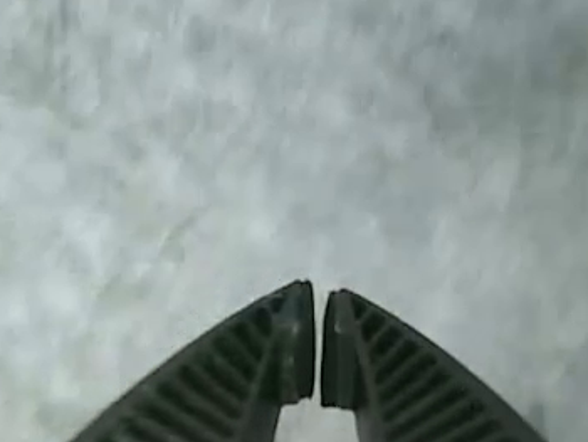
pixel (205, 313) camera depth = 7.5 inches
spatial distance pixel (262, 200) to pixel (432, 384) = 3.3 inches
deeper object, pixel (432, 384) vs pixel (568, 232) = Pixel (568, 232)
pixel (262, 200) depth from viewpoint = 7.1 inches
